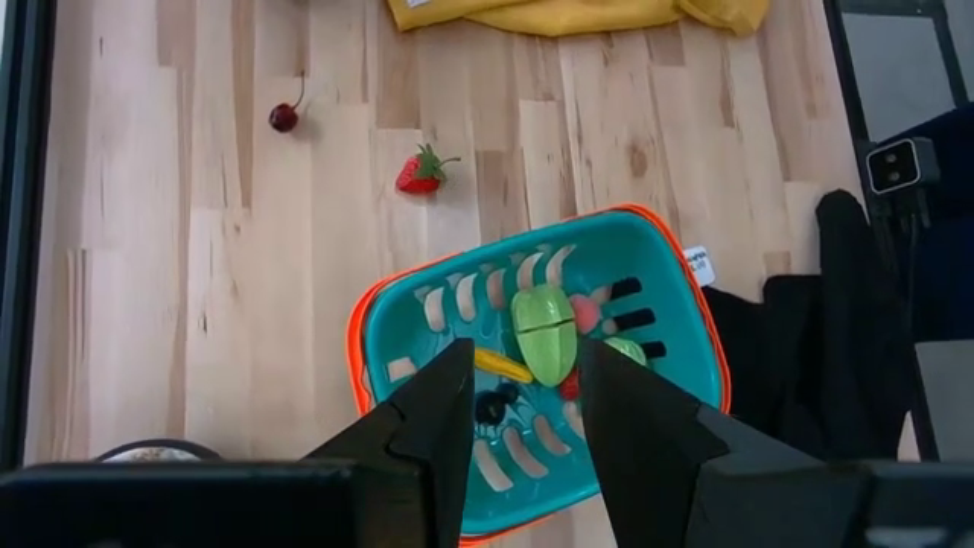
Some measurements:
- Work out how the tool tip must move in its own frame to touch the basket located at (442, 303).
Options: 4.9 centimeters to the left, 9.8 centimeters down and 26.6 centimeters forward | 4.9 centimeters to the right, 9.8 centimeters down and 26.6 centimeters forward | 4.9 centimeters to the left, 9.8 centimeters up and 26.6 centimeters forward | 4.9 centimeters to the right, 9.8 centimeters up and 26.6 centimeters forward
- 4.9 centimeters to the left, 9.8 centimeters down and 26.6 centimeters forward
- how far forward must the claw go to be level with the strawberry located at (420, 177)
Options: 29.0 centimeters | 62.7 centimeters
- 29.0 centimeters
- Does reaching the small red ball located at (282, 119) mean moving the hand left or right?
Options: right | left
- left
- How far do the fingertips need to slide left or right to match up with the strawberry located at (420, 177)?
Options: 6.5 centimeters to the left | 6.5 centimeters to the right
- 6.5 centimeters to the left
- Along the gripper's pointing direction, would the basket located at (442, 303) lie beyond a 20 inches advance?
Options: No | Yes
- No
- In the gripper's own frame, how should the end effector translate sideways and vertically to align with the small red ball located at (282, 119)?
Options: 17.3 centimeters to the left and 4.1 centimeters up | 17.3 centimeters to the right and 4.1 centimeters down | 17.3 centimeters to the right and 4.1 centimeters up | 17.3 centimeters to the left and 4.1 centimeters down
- 17.3 centimeters to the left and 4.1 centimeters up
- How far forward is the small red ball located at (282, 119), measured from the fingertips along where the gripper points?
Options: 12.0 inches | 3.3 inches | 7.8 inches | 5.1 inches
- 12.0 inches
